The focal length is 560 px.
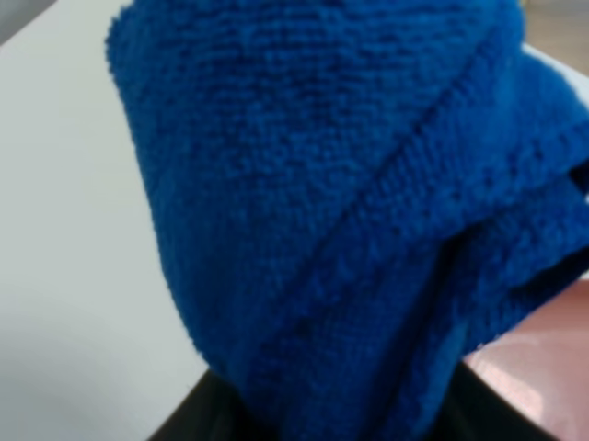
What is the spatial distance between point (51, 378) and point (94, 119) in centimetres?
14.3

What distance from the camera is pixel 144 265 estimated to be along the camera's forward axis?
0.905 feet

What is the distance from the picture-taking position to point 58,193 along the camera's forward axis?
11.27 inches

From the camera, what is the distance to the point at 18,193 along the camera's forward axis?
0.924ft

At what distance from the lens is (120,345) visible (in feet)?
0.83

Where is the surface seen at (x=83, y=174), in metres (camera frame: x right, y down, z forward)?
(-0.110, -0.023, 0.295)

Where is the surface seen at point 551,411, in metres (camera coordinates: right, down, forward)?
(0.129, 0.097, 0.283)

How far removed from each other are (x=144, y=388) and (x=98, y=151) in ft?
0.43

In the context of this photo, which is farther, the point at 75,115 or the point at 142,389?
the point at 75,115

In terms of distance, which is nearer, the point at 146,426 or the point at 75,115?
the point at 146,426

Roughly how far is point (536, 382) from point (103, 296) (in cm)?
22.0

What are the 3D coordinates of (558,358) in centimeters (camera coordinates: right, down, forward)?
(14.0, 7.5, 29.8)

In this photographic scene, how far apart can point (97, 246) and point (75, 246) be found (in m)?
0.01

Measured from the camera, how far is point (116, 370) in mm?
248

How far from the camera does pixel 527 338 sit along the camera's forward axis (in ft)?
0.98

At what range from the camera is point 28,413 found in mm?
232

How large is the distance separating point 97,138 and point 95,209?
0.04 metres

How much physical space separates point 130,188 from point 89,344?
85 mm

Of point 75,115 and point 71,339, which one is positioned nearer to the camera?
point 71,339

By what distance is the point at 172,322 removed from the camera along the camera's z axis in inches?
10.39

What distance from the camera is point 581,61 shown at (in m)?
0.46
